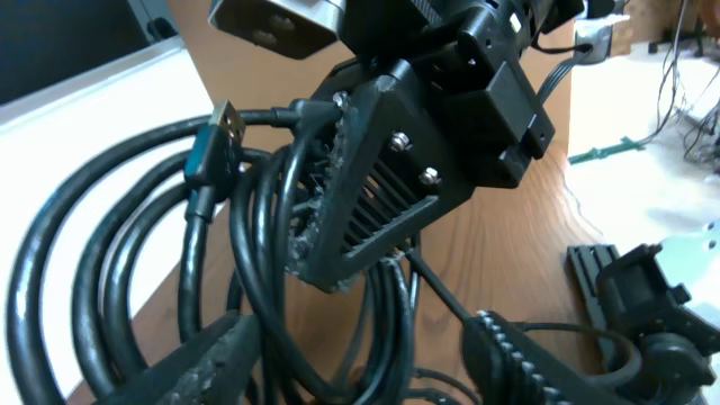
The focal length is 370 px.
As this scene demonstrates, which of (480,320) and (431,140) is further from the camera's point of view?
(431,140)

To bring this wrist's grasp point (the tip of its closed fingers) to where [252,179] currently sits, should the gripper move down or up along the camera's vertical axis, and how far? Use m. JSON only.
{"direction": "up", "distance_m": 0.042}

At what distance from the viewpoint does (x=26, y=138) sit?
20.94 inches

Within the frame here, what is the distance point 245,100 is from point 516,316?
0.755m

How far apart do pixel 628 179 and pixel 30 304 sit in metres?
2.297

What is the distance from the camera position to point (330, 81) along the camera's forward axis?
18.0 cm

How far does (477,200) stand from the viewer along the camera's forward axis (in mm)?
699

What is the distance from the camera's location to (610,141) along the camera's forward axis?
7.086ft

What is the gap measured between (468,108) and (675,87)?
3040 millimetres

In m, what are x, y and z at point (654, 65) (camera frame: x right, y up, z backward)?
(2.292, 1.077, -2.843)

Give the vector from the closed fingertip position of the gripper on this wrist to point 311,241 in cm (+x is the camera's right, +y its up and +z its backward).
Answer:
(-1.8, 1.9, -4.1)

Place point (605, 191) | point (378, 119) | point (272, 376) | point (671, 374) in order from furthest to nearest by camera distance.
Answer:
point (605, 191), point (671, 374), point (378, 119), point (272, 376)

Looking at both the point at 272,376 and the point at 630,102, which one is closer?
the point at 272,376

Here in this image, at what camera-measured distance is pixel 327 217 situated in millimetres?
134

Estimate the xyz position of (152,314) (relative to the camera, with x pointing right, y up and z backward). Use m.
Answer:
(-0.379, -0.201, -0.655)

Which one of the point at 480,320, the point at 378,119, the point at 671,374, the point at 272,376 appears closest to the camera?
the point at 480,320

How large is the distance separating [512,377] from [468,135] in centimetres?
9.6

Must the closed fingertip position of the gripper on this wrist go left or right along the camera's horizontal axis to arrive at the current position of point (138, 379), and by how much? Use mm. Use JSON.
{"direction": "left", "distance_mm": 36}

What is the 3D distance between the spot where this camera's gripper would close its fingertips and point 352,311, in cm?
47.8

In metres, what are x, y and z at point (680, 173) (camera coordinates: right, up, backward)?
(1.582, 0.144, -1.802)

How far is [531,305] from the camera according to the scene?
487 mm

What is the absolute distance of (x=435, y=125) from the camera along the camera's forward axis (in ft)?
0.472

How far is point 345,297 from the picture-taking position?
57.9 centimetres

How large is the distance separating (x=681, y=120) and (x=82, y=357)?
2900 mm

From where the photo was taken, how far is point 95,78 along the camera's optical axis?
2.145 feet

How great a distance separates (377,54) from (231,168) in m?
0.080
